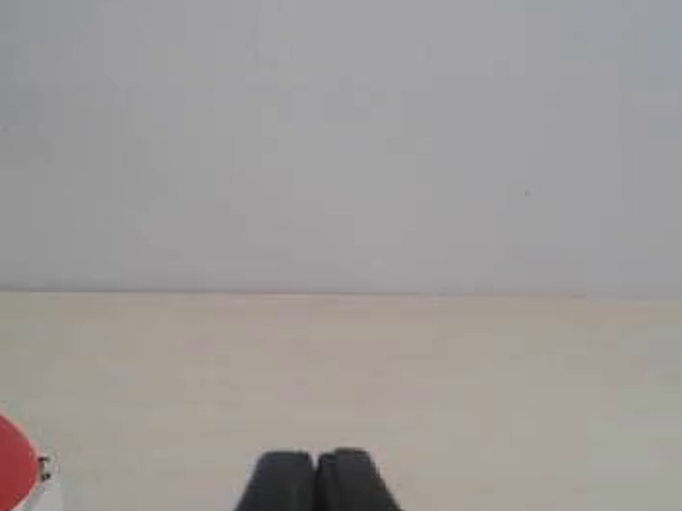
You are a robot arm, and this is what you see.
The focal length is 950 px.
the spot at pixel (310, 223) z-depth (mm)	701
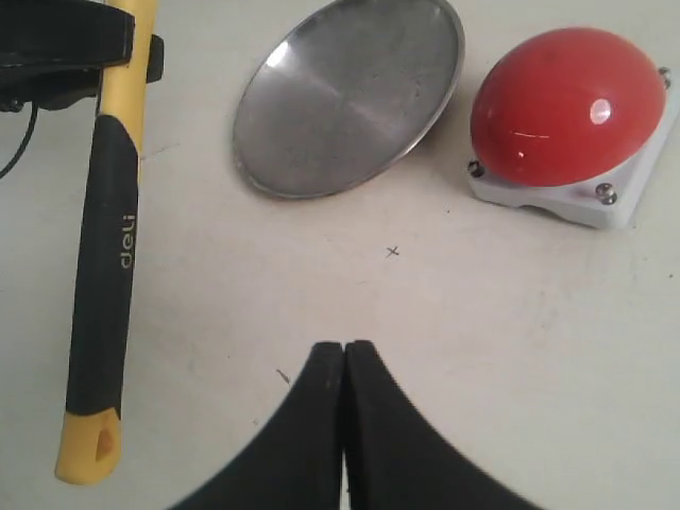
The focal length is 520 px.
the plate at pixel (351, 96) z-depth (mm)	420
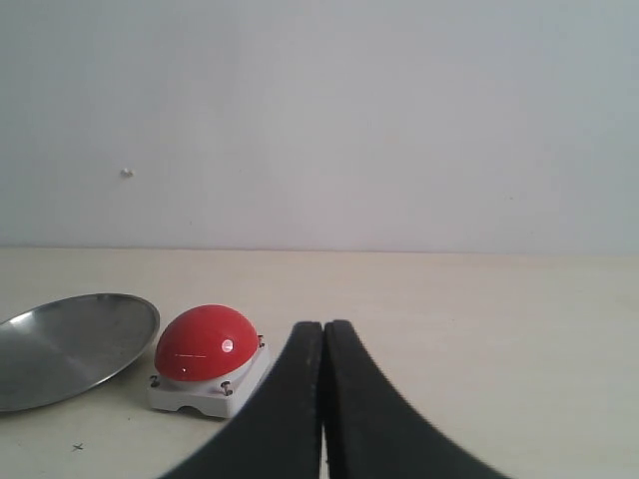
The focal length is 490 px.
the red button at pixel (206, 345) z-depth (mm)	421
